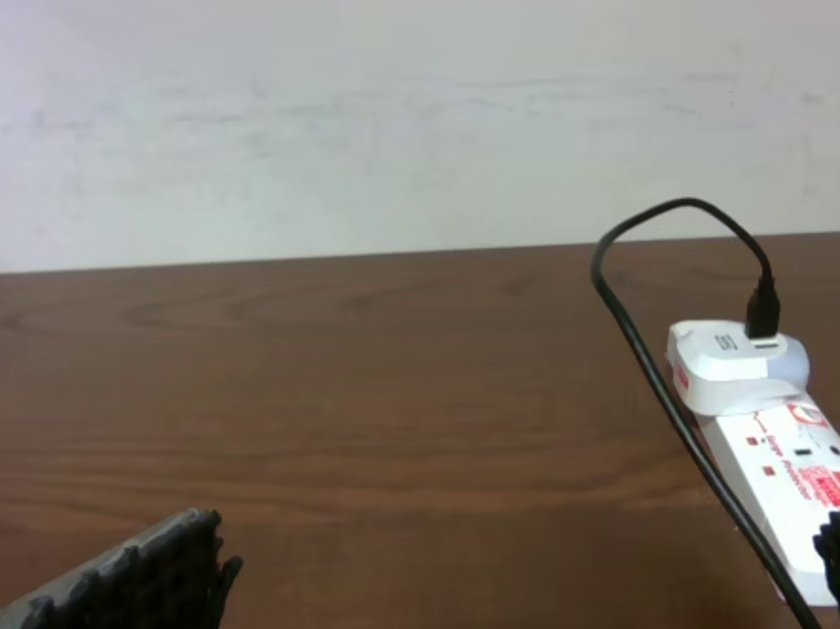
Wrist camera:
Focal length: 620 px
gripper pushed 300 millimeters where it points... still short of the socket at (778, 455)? no
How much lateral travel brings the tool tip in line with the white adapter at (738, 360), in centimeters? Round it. Probably 12 centimeters right.
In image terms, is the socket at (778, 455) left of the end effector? no
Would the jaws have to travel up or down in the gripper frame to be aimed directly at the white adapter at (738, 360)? Shift down.
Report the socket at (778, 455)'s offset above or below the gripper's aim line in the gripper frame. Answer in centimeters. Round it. Go 11 centimeters down.
